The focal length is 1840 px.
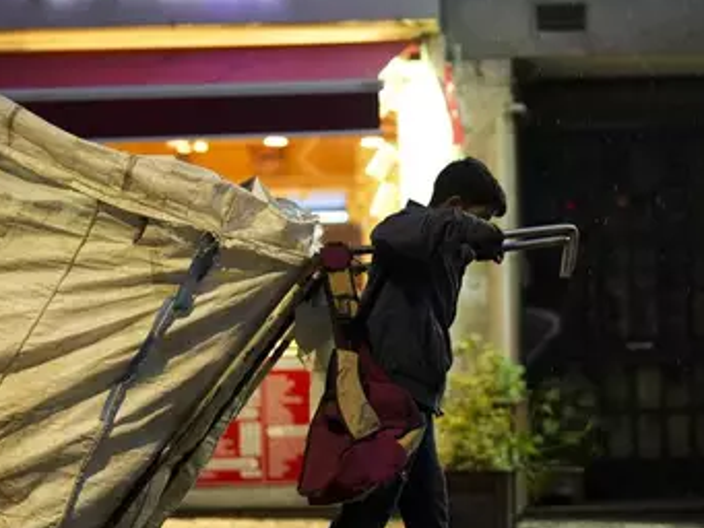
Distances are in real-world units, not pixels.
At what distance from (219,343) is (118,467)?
1.82ft

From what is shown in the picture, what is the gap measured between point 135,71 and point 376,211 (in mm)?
1897

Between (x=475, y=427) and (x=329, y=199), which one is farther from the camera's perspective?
(x=329, y=199)

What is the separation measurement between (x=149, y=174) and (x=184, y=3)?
15.9ft

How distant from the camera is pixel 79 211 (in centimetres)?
640

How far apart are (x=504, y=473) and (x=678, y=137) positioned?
11.6 ft

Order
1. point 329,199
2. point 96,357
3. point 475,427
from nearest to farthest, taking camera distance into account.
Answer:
1. point 96,357
2. point 475,427
3. point 329,199

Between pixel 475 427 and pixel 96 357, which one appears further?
pixel 475 427

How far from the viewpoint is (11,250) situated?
6352mm

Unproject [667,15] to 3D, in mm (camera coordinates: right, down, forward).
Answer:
(2022, -1593, 11745)

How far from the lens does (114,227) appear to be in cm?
641

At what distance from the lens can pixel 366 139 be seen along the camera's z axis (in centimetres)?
1162

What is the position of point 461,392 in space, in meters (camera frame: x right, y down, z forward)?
(0.62, 0.73, 10.38)

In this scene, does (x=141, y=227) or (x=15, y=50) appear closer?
(x=141, y=227)

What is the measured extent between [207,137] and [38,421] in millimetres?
4161

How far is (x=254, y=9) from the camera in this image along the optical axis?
11042 mm

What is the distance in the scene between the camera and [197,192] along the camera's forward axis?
6434 mm

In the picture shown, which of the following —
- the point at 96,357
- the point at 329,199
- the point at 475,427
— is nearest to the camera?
the point at 96,357

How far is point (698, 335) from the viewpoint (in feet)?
41.0

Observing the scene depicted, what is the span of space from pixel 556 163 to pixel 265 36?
2500 millimetres

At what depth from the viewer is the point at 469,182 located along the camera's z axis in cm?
693

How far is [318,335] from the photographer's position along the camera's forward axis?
680cm

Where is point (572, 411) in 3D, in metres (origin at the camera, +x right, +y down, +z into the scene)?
(1.50, 1.00, 12.38)
